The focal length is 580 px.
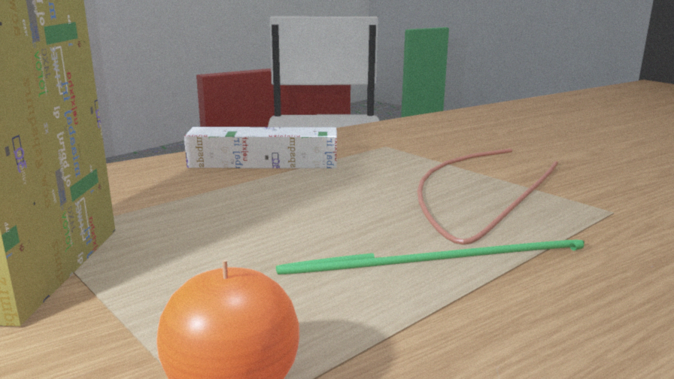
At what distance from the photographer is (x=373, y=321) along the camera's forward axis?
15.58 inches

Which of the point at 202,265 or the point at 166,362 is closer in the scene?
the point at 166,362

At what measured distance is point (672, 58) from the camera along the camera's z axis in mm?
1293

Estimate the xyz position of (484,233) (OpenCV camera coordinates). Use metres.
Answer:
(0.133, 0.040, 0.524)

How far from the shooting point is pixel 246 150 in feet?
2.30

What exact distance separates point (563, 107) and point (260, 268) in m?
0.79

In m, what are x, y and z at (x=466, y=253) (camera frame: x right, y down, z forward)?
(0.107, 0.053, 0.484)

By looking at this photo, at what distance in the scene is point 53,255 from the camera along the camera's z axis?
426 mm

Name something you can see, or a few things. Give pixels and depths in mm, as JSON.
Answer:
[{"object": "box", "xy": [261, 147], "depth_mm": 700}]

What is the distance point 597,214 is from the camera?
0.58 metres

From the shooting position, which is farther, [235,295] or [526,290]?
[526,290]

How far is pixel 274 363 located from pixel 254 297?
35 millimetres

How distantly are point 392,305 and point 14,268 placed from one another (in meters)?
0.25

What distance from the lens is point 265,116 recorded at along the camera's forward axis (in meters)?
2.69

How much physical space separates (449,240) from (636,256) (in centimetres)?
15.6

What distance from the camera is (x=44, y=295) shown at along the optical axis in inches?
16.35

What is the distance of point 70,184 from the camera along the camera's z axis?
1.469 feet

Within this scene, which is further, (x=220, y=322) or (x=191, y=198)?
(x=191, y=198)
